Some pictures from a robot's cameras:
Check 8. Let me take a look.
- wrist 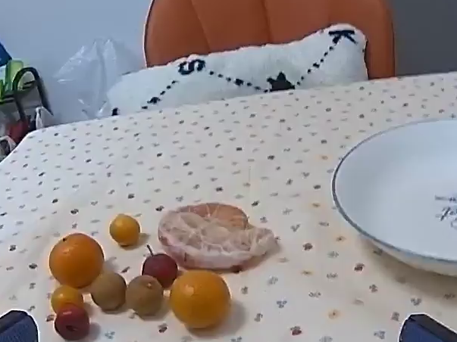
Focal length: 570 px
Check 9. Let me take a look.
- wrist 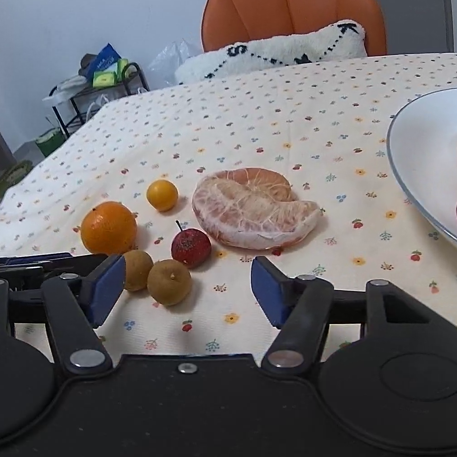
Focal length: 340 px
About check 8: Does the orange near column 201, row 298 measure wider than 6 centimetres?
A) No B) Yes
A) No
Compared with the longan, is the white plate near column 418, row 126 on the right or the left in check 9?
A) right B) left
A) right
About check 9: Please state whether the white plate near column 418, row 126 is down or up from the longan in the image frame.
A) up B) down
A) up
